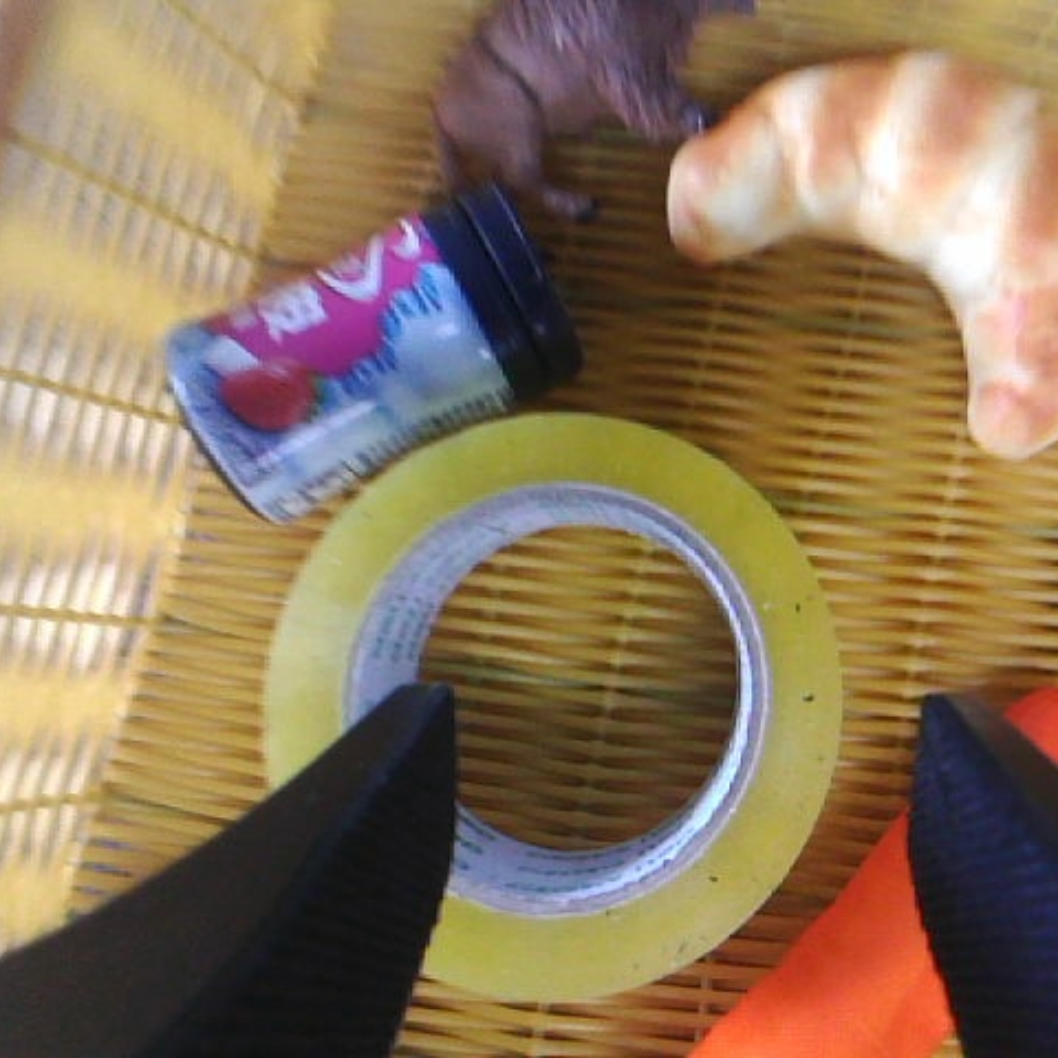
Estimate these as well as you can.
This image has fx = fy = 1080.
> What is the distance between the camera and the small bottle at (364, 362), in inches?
The small bottle at (364, 362) sits about 8.9 inches away.
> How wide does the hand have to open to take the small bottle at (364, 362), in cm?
Close to 4.2 centimetres.
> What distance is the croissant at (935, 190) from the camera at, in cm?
I'd say 24.4 centimetres.
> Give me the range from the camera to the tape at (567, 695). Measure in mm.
About 261 millimetres.
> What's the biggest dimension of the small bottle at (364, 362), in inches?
Looks like 3.1 inches.
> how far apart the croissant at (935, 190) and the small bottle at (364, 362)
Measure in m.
Estimated: 0.130 metres.
